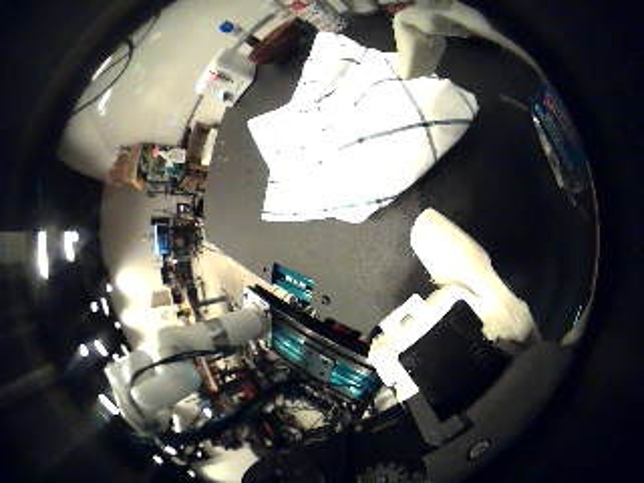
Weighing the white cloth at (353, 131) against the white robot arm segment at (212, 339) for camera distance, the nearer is the white cloth.
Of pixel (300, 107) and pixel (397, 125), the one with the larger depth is pixel (300, 107).
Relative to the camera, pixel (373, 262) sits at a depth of 6.4 inches.
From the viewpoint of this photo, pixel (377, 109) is 4.1 inches away.
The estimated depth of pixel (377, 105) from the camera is 4.0 inches.
